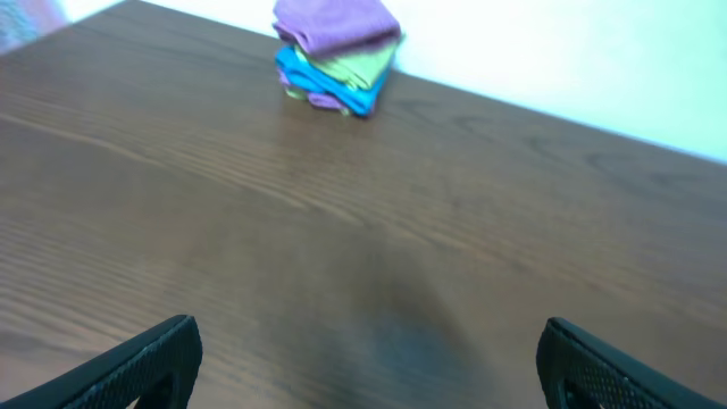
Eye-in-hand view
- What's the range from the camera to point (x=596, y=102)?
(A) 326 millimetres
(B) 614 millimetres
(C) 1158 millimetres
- (B) 614 millimetres
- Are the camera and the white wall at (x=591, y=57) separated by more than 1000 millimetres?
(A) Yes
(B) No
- (B) No
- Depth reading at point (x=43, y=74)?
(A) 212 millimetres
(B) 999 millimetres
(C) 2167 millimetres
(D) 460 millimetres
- (D) 460 millimetres
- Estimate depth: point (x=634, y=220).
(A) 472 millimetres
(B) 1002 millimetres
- (A) 472 millimetres
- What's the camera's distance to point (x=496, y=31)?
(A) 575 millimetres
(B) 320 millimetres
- (A) 575 millimetres
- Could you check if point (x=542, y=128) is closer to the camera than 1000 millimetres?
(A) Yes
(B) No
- (A) Yes
